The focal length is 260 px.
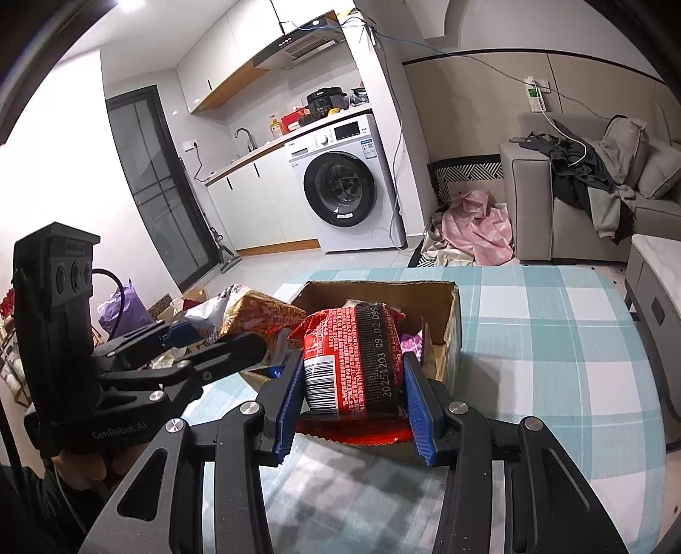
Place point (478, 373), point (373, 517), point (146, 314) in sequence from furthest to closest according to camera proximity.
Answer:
point (146, 314) > point (478, 373) > point (373, 517)

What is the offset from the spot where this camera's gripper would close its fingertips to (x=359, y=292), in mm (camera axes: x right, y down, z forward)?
(6, -40, 181)

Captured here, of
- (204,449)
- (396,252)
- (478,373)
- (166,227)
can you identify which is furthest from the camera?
(166,227)

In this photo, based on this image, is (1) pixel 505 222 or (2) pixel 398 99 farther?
(1) pixel 505 222

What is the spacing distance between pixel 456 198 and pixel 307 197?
39.47 inches

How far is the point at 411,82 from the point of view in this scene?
51.77 inches

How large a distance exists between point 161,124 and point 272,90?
1.055 meters

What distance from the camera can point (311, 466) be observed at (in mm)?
233

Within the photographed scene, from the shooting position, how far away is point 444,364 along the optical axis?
0.176 metres

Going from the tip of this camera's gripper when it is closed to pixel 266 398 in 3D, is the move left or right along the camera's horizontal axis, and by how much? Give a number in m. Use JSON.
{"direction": "left", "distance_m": 0.032}

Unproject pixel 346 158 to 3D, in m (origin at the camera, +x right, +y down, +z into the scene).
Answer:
(-0.036, -0.761, 1.313)

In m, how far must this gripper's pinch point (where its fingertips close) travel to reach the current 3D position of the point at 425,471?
0.159

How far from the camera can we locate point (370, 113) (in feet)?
3.809

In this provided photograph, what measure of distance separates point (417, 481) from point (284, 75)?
2.555m

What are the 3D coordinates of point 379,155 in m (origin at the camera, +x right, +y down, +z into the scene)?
(0.145, -0.757, 1.272)

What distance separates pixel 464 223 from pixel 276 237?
1489 millimetres

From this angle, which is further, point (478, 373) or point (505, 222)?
point (505, 222)

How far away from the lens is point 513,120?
1.175 meters

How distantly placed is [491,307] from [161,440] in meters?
0.392

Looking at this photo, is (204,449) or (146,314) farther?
(146,314)

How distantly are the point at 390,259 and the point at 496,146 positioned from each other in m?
1.095

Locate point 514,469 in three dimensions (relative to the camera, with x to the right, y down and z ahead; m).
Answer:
(0.051, 0.055, 0.057)

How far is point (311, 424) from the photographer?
0.341 ft

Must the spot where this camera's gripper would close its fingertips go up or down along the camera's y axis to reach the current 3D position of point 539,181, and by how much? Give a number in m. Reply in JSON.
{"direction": "up", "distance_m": 0.507}

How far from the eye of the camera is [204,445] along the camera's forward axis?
62mm

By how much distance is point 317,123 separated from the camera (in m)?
1.311

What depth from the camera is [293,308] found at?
7.13 inches
